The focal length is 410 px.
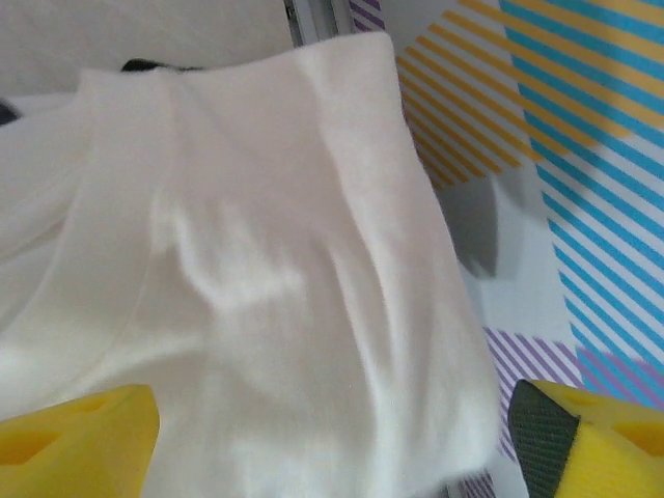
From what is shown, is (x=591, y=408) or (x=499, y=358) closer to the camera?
(x=591, y=408)

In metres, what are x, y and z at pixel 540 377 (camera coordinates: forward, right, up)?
(0.215, 0.113, -0.067)

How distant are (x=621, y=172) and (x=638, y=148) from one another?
0.01 m

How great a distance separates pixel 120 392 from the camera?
8.4 cm

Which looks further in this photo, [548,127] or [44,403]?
[548,127]

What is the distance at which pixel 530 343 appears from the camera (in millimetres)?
215

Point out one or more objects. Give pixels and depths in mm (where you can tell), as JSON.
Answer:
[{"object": "shirt", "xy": [259, 291]}, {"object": "striped wall", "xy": [581, 135], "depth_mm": 162}]

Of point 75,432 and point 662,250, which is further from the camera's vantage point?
point 662,250

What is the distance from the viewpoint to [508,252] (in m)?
0.21

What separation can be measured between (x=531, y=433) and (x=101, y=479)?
0.08 metres

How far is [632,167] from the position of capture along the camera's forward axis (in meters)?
0.15

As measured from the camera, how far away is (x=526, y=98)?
181 mm

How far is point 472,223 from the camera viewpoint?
23.3 centimetres

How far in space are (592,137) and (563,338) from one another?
3.73 inches

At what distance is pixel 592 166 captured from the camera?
0.16 m

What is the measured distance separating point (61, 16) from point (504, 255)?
0.25 metres

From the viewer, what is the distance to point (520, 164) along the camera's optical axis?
192 millimetres

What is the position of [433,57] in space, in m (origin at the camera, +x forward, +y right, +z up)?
(0.229, 0.060, 0.109)
